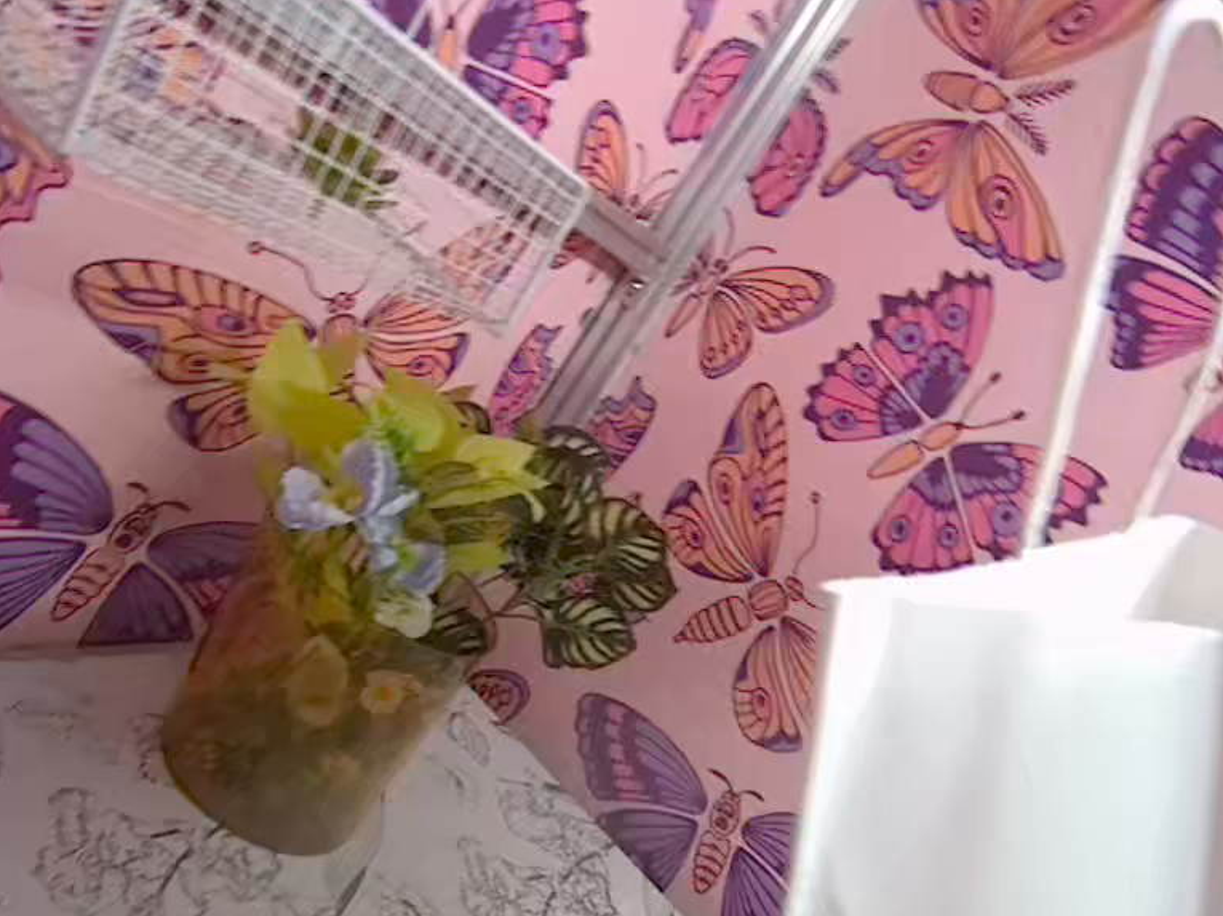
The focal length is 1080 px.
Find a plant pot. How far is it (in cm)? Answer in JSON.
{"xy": [307, 707], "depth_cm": 62.8}
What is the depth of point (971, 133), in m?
0.848
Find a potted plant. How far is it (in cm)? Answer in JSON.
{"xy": [435, 526], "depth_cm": 60.4}
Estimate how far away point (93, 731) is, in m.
0.644
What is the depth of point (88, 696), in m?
0.669
